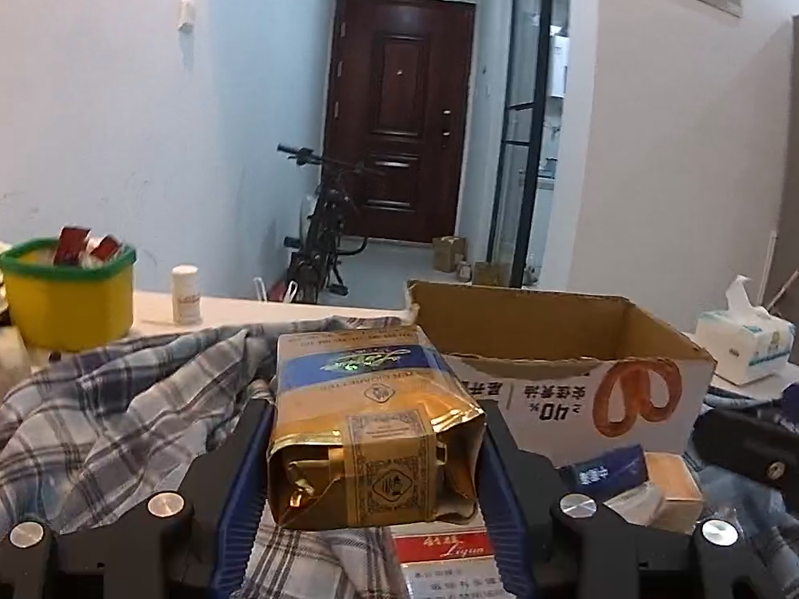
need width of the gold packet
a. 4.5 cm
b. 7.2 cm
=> a. 4.5 cm
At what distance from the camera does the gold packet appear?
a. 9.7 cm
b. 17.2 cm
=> a. 9.7 cm
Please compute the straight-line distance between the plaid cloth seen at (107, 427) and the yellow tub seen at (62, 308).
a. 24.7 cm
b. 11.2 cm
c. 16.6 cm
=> c. 16.6 cm
